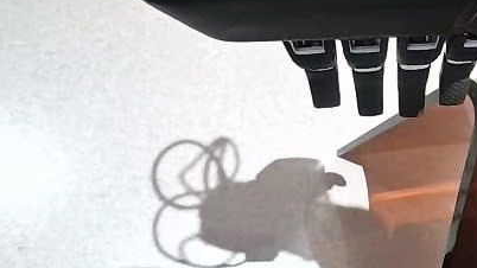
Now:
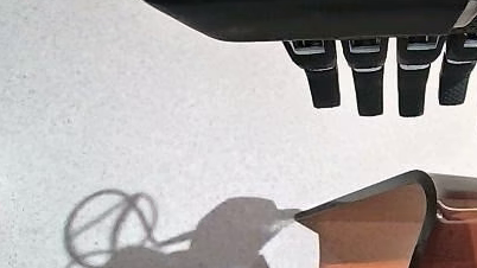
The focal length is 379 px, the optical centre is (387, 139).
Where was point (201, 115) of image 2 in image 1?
[226, 65]
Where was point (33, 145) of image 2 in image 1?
[79, 117]
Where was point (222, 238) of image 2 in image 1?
[272, 181]
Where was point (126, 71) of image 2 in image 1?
[145, 32]
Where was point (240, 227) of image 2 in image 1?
[287, 168]
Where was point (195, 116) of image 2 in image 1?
[221, 67]
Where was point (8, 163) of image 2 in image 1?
[61, 137]
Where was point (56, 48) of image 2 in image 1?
[73, 18]
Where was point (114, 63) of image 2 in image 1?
[131, 25]
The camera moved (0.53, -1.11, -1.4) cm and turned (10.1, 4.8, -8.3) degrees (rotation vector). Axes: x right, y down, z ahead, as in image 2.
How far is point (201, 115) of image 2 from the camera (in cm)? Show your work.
Same point in image 1: (226, 65)
Lens distortion: small
Corrected for the turn = (226, 65) rotated by (-10.1, -4.8, 8.3) degrees = (200, 106)
Parallax in y = 106 - 115 = -9 px, too small to triangulate
Depth ≈ 55.3 cm
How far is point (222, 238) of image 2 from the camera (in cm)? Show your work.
Same point in image 1: (272, 181)
Lens distortion: small
Corrected for the turn = (272, 181) rotated by (-10.1, -4.8, 8.3) degrees = (222, 232)
Parallax in y = 232 - 238 = -6 px, too small to triangulate
Depth ≈ 49.7 cm
